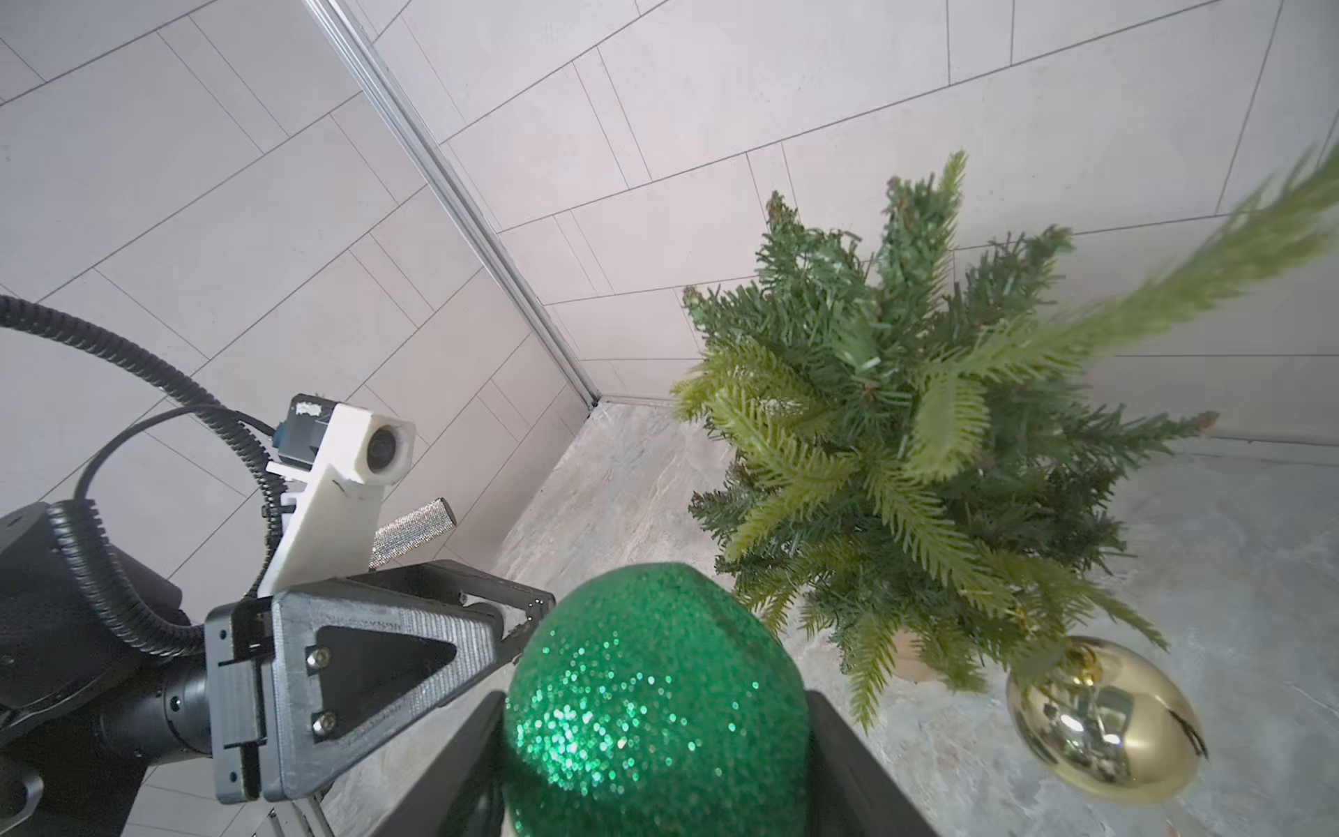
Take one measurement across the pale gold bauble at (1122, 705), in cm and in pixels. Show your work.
True size ≈ 5.6 cm
Edge pixels: (1055, 773), (1159, 669)
Apparent size = √((1159 − 1055)² + (773 − 669)²) = 147 px
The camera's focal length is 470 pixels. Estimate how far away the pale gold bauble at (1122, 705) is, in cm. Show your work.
Depth = focal length × true size / apparent size = 470 × 5.6 / 147 = 17.9 cm
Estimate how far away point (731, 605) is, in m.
0.09
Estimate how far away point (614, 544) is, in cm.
67.8
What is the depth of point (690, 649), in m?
0.08
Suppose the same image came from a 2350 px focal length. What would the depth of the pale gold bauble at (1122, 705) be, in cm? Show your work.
Depth = focal length × true size / apparent size = 2350 × 5.6 / 147 = 89.5 cm
